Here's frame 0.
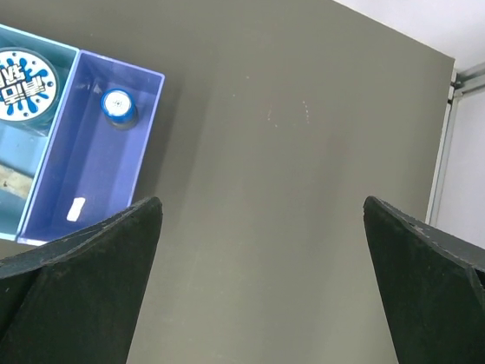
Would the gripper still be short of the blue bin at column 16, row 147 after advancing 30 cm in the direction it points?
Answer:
Nope
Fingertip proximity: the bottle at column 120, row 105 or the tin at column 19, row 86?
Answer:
bottle
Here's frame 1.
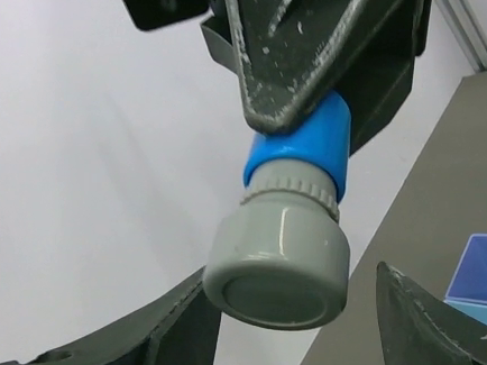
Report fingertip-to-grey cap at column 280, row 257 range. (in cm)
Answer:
6.0
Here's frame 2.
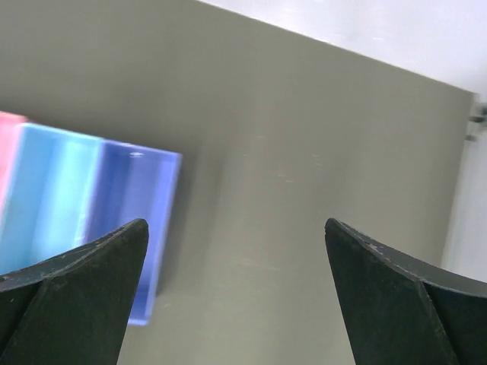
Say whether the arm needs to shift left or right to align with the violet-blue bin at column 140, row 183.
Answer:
left
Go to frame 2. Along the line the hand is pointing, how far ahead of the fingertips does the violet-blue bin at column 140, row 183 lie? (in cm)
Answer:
15.0
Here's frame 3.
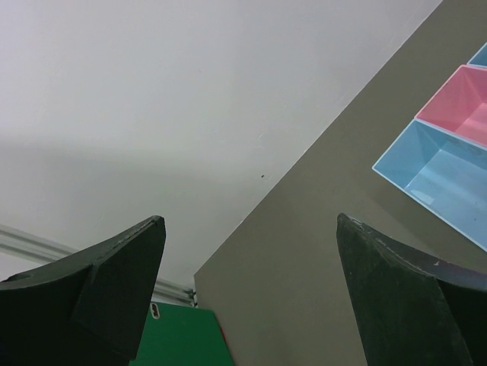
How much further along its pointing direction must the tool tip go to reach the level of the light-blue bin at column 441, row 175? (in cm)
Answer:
15.9
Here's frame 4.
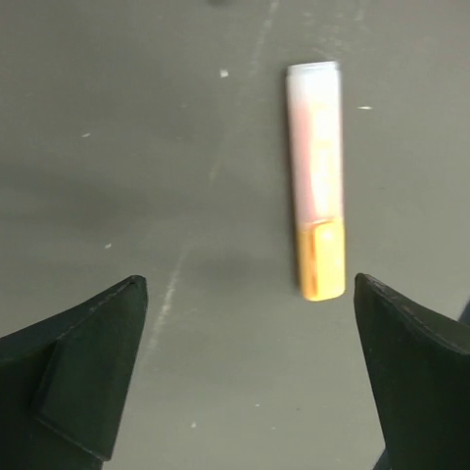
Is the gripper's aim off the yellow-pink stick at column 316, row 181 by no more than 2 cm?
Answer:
Nope
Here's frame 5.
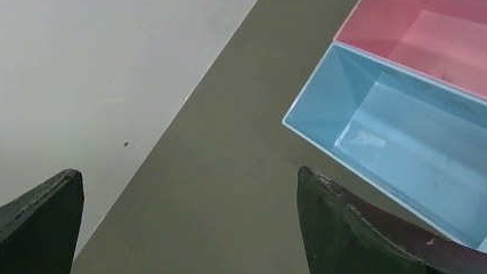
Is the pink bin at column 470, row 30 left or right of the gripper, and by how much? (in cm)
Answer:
21.7 to the right
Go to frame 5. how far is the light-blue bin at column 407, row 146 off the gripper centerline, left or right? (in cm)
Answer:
16.9 to the right
